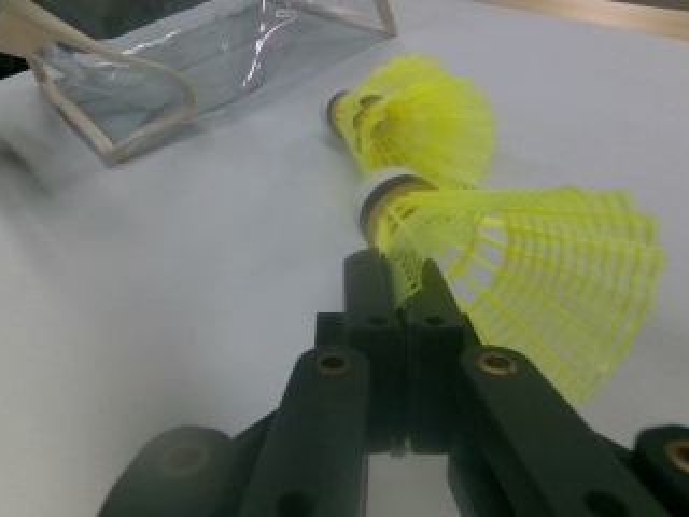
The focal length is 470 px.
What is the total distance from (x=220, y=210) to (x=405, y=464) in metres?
0.17

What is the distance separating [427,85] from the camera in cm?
21.4

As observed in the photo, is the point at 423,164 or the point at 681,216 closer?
the point at 681,216

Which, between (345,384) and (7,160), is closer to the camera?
(345,384)

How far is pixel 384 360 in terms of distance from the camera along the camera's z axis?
80 mm

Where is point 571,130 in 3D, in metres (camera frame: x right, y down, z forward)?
(0.124, -0.070, 0.255)

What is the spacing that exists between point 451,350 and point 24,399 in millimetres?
187

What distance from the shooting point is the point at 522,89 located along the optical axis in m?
0.29

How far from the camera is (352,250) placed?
0.22m

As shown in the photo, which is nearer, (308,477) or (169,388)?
(308,477)

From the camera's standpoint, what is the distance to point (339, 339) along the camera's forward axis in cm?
8.6

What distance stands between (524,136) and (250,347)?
18.5cm

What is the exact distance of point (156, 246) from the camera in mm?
239

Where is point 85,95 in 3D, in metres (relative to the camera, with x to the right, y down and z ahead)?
(-0.214, -0.134, 0.383)

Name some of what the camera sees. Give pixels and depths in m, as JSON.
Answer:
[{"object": "bag", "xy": [201, 54], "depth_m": 0.417}]

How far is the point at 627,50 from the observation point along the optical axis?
1.004 feet

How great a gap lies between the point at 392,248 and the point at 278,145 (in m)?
0.20

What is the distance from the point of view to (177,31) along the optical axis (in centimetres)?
47.0
